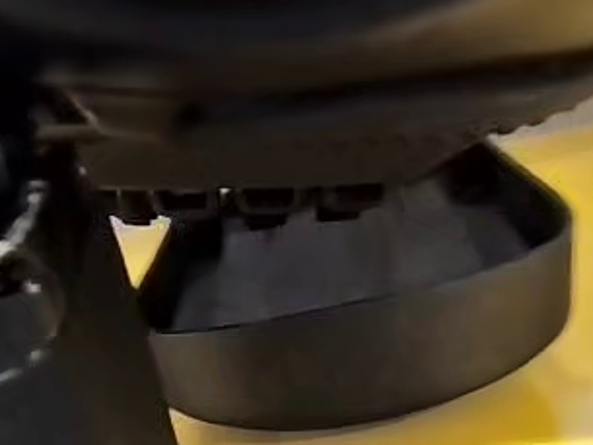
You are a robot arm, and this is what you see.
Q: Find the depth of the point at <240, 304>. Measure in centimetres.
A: 21.8 centimetres
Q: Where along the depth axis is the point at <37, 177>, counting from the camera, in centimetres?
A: 5.4 centimetres
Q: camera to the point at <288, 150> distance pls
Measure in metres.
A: 0.071 metres
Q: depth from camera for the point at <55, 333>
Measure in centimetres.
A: 4.9 centimetres
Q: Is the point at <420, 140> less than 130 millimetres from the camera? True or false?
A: true
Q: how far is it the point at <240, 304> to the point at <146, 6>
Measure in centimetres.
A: 17.4 centimetres
